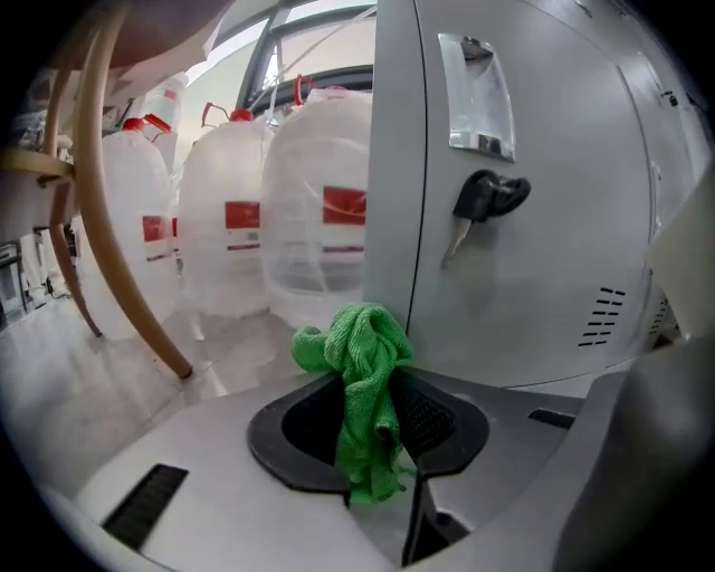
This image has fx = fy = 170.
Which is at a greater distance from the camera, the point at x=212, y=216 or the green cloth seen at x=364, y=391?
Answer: The point at x=212, y=216.
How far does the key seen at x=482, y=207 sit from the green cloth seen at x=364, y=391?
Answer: About 124 millimetres.
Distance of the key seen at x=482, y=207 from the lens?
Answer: About 77 millimetres.
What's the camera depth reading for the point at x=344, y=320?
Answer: About 99 millimetres.
